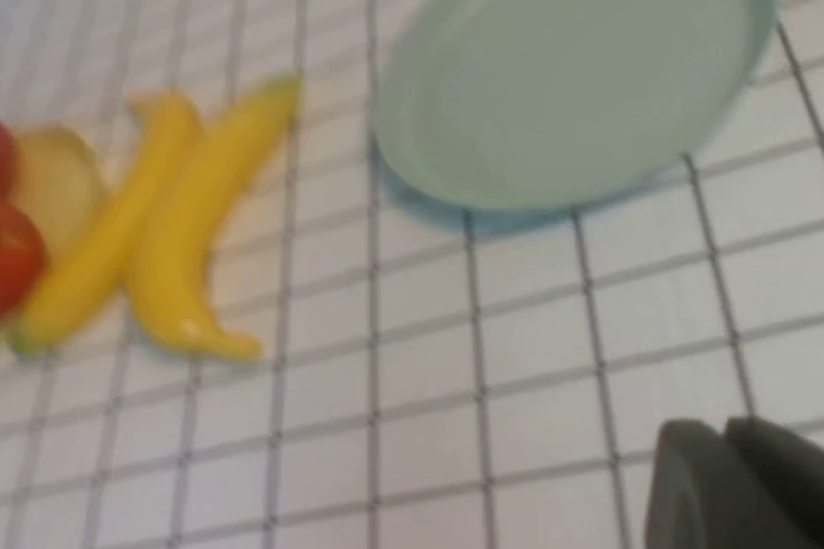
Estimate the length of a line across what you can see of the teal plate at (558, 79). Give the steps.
Real size ~ 17.8 cm
Edge pixels: (380, 83), (744, 83)
Apparent size = 744 - 380 = 364 px
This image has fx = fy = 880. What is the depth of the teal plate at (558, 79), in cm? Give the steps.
Depth = focal length * real size / apparent size = 880 * 17.8 / 364 = 43.0 cm
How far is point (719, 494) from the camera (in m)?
0.091
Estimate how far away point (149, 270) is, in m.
0.453
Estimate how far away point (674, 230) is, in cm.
36.6
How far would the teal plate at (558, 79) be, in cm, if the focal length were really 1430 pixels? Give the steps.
Depth = focal length * real size / apparent size = 1430 * 17.8 / 364 = 69.9 cm
